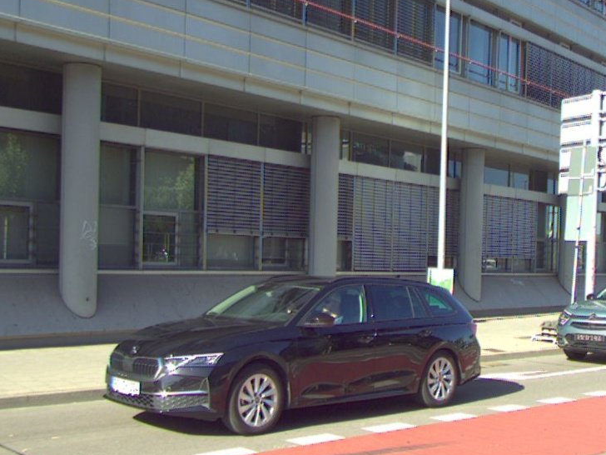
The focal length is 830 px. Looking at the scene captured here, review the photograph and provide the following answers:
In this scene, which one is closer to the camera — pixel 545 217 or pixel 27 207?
pixel 27 207

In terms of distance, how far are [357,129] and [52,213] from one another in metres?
8.17

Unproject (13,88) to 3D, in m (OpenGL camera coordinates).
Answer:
(-4.61, 2.12, -13.15)

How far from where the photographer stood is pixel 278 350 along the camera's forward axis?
7.58 meters

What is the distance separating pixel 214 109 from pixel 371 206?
16.5ft

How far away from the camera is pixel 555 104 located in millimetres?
23899

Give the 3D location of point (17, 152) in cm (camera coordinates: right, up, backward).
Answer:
(-467, 117, -1344)

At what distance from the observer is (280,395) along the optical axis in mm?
7729

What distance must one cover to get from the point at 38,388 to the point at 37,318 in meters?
3.65

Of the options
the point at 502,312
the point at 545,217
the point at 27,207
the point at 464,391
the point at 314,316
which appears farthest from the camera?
the point at 545,217

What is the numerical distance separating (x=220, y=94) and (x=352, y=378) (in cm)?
900

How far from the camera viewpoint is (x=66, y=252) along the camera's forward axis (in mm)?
13066

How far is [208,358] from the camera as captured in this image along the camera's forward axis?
297 inches

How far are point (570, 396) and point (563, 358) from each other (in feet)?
14.7

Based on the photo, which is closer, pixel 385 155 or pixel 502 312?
pixel 385 155

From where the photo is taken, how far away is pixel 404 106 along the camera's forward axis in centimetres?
1860

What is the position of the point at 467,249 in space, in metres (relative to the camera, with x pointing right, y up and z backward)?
(4.33, -0.57, -21.94)

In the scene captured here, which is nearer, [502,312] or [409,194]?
[409,194]

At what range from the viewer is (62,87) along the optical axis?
13.5m

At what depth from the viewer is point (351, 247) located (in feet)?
63.2

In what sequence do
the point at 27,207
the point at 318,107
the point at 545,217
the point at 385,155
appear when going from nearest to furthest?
the point at 27,207
the point at 318,107
the point at 385,155
the point at 545,217

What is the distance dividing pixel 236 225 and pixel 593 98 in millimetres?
8930

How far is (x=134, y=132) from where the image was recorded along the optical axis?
1458cm
